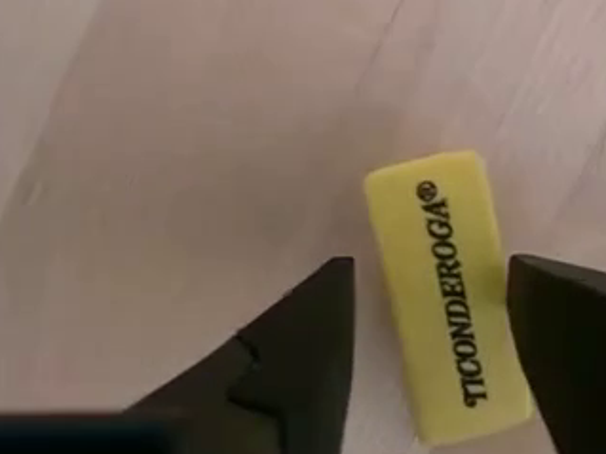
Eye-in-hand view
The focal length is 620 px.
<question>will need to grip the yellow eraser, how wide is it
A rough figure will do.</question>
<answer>I'd say 2 cm.</answer>
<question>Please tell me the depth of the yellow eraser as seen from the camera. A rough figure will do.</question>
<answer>Maybe 11 cm.</answer>
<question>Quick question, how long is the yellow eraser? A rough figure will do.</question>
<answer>close to 5 cm</answer>
